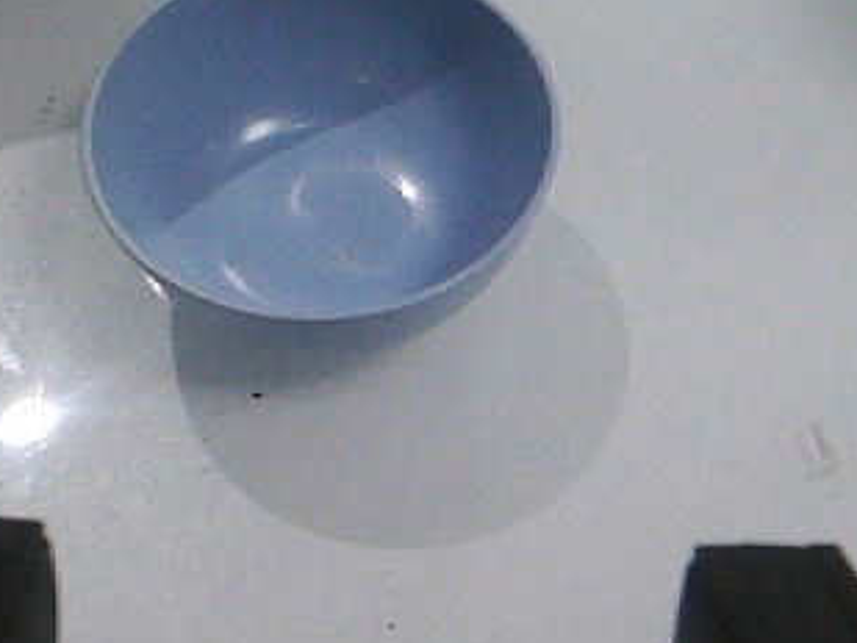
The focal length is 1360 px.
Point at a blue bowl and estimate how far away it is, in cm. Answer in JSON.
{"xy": [323, 137], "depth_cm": 43.8}
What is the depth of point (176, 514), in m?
0.377
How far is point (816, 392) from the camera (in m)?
0.395
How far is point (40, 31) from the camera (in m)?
0.477
